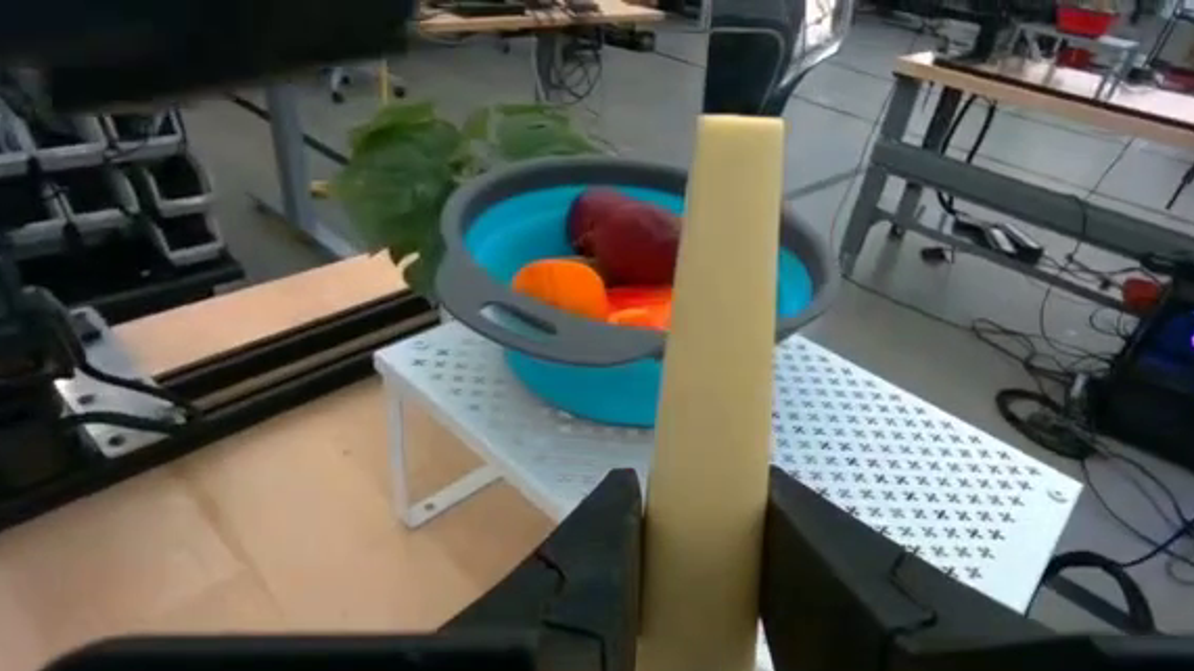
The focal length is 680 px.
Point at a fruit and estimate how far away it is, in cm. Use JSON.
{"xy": [559, 281], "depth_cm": 28.7}
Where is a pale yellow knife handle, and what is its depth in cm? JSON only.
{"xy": [712, 435], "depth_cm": 9.2}
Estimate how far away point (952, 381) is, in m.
2.331
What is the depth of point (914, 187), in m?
2.956
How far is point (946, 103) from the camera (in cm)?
269.9
